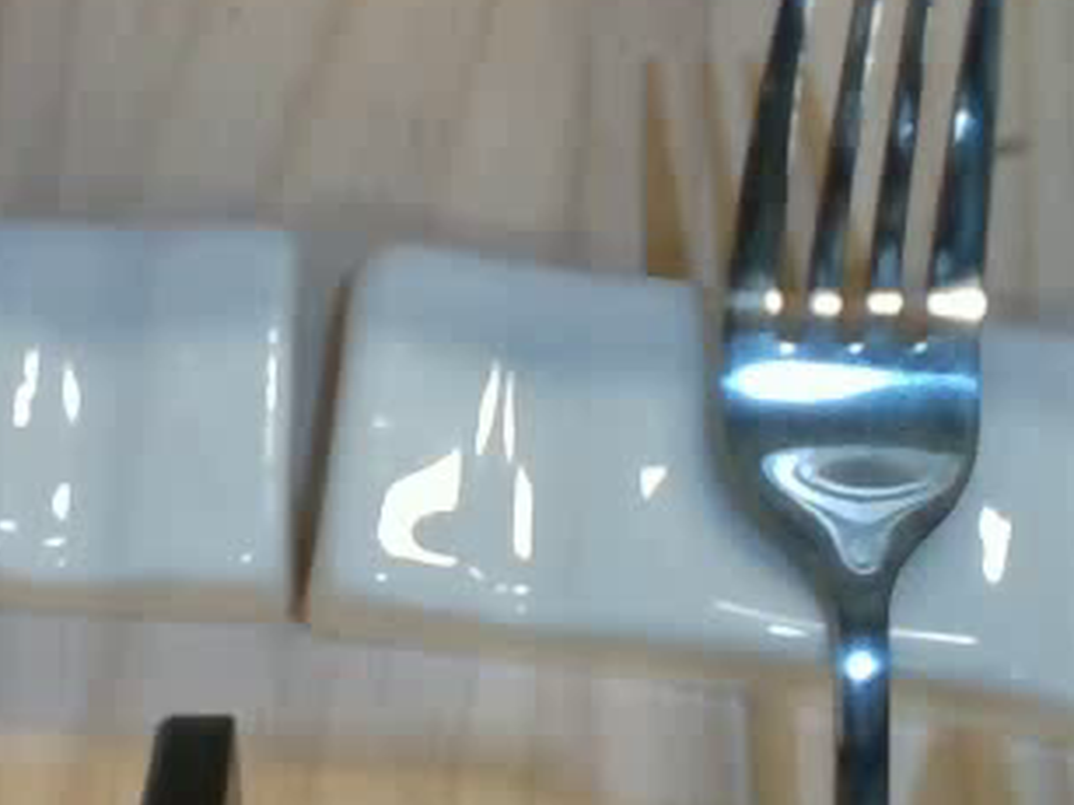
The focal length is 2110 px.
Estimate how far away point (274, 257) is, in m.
0.236
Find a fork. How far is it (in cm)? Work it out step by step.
Pixel: (844, 397)
Endpoints: (732, 490), (952, 503)
Size in the image = sqrt((952 - 732)^2 + (503 - 490)^2) = 220 px
Physical size: about 2.2 cm
Depth = focal length * physical size / size in the image = 2110 * 2.2 / 220 = 21.1 cm
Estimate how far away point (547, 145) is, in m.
0.254
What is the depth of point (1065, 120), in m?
0.254
